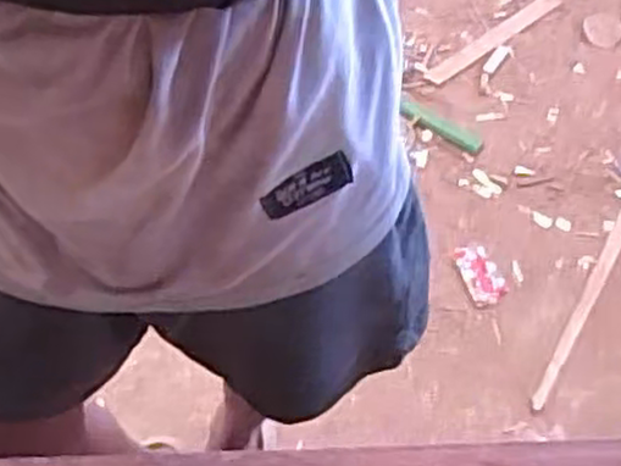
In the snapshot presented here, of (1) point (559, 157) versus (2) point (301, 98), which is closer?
(2) point (301, 98)

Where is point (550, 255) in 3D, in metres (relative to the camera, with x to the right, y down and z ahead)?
(0.421, 0.040, 1.535)

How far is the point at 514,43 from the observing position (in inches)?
70.68

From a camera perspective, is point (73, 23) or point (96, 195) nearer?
point (73, 23)

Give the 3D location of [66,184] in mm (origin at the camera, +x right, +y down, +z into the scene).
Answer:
(-135, -27, 493)

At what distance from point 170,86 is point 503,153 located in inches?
50.62

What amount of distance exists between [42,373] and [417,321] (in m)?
0.31

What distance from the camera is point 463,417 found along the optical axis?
54.41 inches

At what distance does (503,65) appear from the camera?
176.2 cm

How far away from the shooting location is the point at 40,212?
1.722 ft

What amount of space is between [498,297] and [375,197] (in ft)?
3.08

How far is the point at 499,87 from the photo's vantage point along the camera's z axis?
1734 millimetres

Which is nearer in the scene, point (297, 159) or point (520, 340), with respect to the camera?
point (297, 159)

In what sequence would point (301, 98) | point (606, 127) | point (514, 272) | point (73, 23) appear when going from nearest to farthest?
point (73, 23)
point (301, 98)
point (514, 272)
point (606, 127)

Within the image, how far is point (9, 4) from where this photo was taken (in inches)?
16.38

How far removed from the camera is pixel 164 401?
4.443 feet

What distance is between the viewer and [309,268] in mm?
609

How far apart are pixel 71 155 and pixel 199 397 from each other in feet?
3.10

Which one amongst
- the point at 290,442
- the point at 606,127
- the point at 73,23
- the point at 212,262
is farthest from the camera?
the point at 606,127

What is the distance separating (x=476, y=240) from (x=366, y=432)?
1.318 feet

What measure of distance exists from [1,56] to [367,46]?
7.75 inches

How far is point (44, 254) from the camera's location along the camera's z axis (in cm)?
57.1

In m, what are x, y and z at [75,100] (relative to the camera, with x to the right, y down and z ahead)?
(-0.116, -0.065, 0.438)
